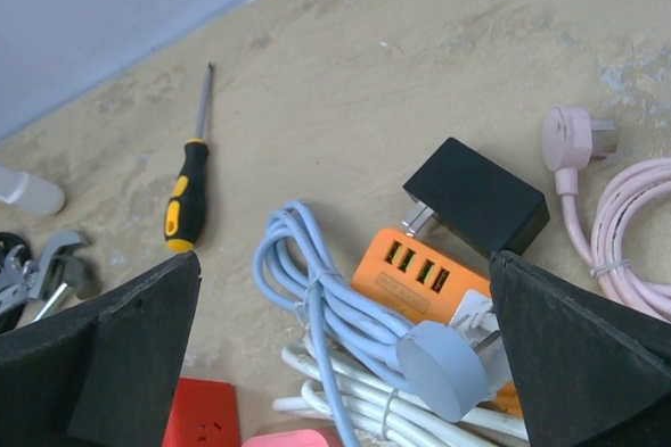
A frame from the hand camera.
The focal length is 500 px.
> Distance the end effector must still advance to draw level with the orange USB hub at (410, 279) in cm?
about 6.1 cm
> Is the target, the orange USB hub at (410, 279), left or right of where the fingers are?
right
